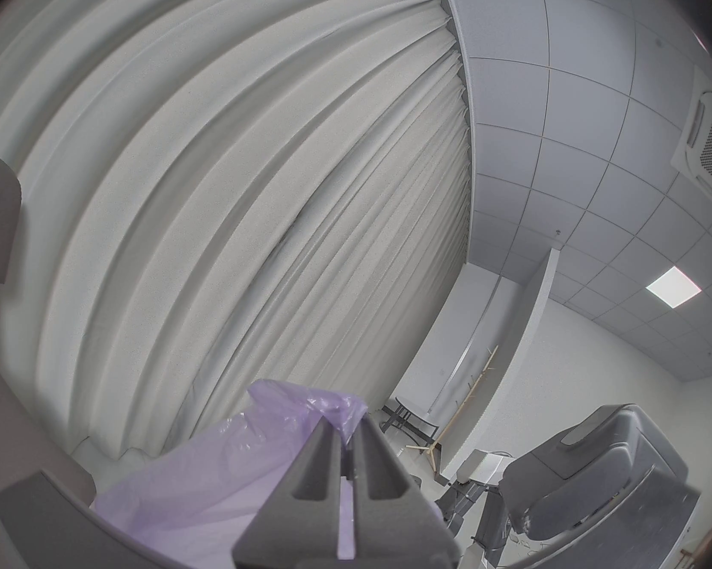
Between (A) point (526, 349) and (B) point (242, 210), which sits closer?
(B) point (242, 210)

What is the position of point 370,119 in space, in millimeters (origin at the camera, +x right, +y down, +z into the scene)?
(67, -669, 783)

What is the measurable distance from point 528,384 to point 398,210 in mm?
2254

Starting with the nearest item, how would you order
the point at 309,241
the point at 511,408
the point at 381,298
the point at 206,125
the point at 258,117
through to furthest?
the point at 206,125, the point at 258,117, the point at 309,241, the point at 381,298, the point at 511,408

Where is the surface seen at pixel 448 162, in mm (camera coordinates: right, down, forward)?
(770, -1011, 1656)

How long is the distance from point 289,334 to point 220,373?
1.100ft

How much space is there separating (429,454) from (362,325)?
80.88 inches

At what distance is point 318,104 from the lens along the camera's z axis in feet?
2.008

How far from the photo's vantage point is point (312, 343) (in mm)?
1100

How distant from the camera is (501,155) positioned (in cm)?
185.3

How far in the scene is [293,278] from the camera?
814 millimetres

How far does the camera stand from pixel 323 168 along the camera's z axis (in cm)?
71.6

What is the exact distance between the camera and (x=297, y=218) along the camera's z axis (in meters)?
0.744

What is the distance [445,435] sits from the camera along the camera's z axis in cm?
243.9

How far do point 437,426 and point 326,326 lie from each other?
7.049ft

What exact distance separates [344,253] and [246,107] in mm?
702

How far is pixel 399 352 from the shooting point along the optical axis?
2.437m

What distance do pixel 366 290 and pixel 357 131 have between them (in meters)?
0.832

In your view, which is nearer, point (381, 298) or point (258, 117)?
point (258, 117)

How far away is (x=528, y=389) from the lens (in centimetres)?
186.7

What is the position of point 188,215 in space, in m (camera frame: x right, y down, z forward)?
(-0.447, -0.194, 0.492)

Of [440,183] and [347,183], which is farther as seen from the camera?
[440,183]

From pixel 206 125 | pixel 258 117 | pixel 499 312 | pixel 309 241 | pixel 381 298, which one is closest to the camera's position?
pixel 206 125
